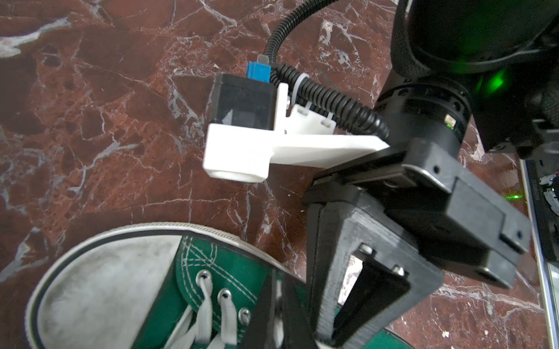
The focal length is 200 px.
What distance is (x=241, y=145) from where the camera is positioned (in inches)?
3.53

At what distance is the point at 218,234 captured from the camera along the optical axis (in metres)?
0.140

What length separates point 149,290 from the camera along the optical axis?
10.4 centimetres

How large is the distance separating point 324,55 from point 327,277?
268 mm

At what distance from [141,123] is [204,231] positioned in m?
0.108

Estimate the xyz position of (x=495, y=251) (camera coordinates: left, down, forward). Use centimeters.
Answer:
(-8.5, 2.8, 7.7)

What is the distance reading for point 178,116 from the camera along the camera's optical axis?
182mm

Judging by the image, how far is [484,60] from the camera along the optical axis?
9.2 cm

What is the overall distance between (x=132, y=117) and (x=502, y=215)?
24.2cm

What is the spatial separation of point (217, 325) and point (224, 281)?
0.021m

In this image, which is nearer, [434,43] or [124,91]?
[434,43]

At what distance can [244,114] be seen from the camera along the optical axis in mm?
93

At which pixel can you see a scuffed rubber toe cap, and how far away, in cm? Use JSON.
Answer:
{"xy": [100, 281], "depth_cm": 9.9}

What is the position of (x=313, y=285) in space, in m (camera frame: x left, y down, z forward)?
(-0.019, 0.057, 0.106)

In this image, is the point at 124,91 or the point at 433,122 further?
the point at 124,91

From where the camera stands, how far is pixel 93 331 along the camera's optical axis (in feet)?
0.305

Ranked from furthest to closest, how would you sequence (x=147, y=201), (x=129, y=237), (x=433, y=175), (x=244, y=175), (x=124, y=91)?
(x=124, y=91)
(x=147, y=201)
(x=129, y=237)
(x=244, y=175)
(x=433, y=175)

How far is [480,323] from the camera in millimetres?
204
